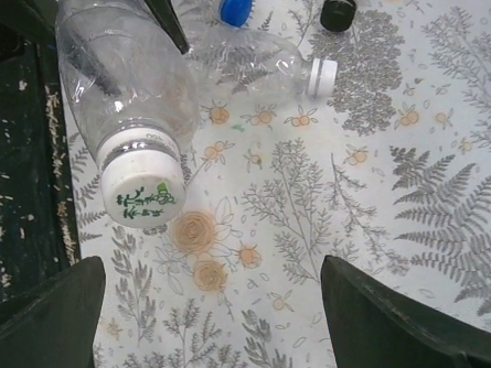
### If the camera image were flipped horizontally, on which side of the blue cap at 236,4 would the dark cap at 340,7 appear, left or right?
left

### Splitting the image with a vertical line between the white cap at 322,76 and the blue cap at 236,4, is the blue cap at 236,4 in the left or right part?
left

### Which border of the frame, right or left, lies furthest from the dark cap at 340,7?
left

